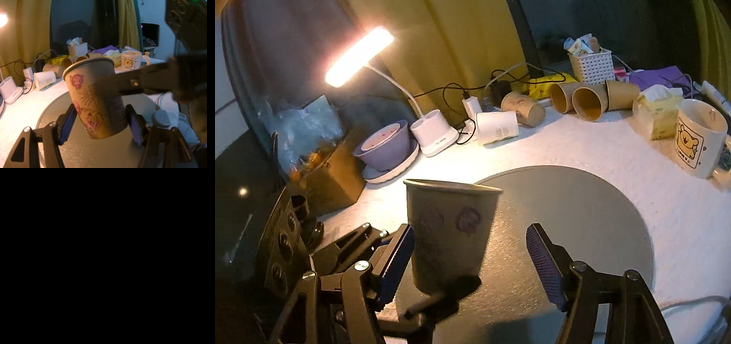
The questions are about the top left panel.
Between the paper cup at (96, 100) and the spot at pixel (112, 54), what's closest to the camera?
The nearer one is the paper cup at (96, 100).
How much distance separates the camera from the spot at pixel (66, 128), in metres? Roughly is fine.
About 0.08 metres from the camera.
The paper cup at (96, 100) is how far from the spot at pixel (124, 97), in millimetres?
The distance is about 195 millimetres.
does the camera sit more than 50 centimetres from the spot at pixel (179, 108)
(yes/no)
No.
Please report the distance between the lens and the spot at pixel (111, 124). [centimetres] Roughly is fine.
It's about 9 centimetres away.
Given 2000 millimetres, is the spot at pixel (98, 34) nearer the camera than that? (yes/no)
Yes.
